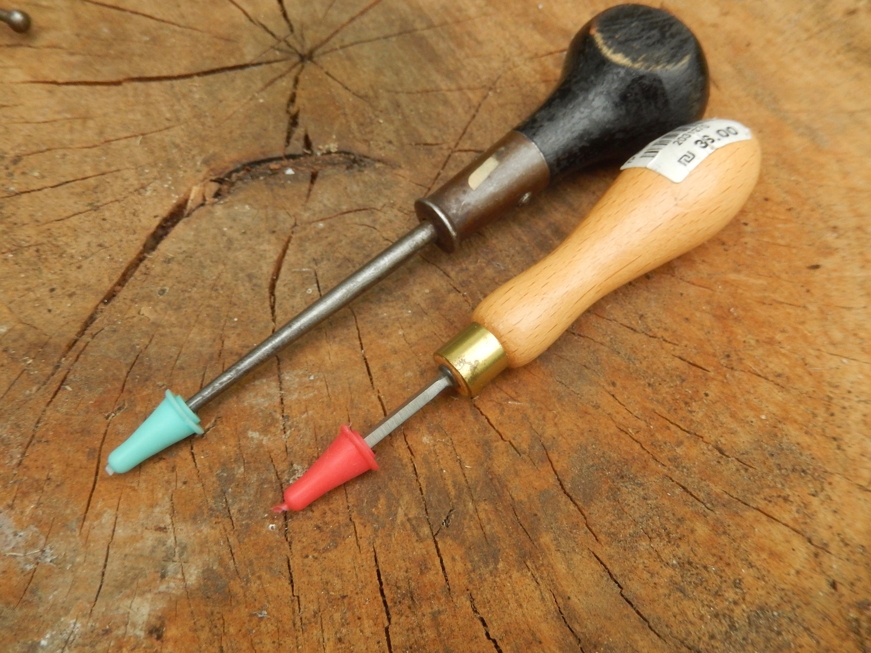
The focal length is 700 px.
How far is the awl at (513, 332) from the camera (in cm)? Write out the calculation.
Endpoints: (271, 509), (757, 143)
Physical size ≈ 16.4 cm
Size in pixels = √((757 − 271)² + (509 − 143)²) = 608 px
Distance from the camera = focal length × physical size ÷ size in pixels = 700 × 16.4 ÷ 608 = 18.9 cm
